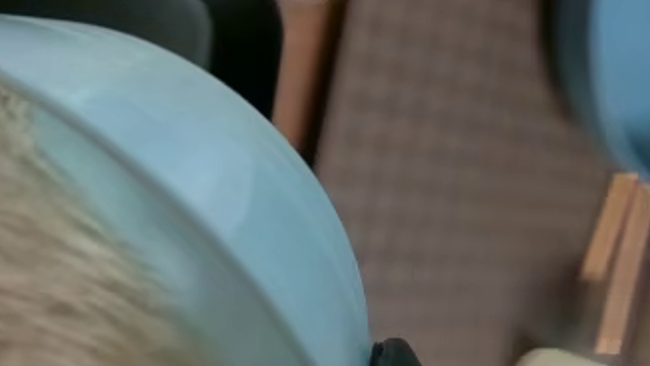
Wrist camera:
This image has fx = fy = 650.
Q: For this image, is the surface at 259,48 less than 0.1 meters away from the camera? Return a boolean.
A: false
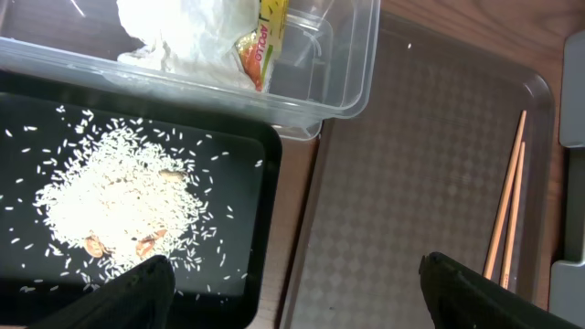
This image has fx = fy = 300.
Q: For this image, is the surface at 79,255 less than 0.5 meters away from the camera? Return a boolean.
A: true
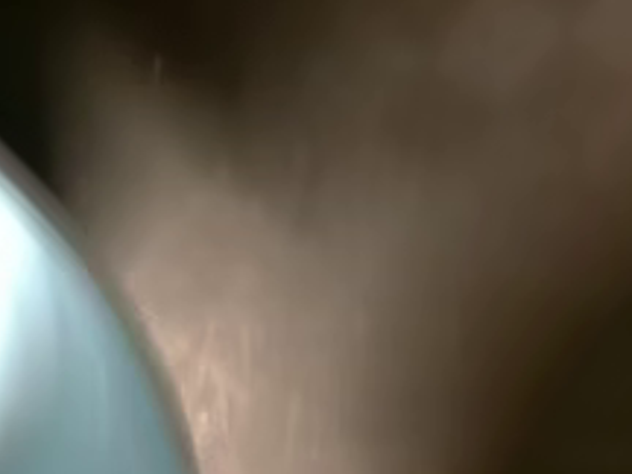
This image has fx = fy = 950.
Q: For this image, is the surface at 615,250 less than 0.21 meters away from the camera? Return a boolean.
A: true
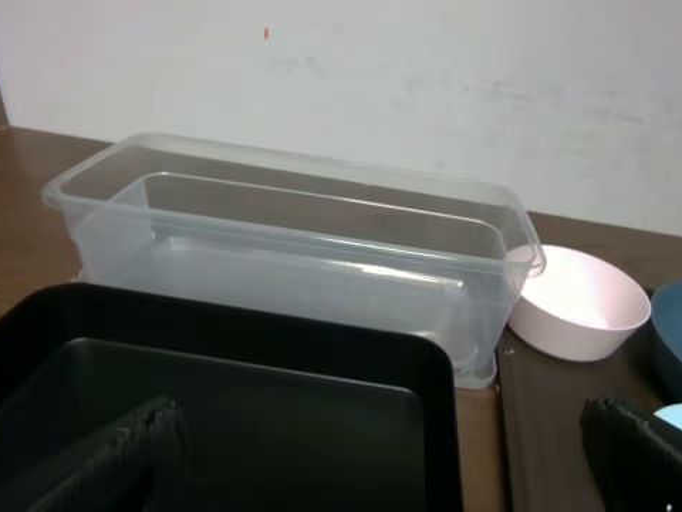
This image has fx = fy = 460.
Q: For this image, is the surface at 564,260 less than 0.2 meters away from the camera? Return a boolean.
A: false
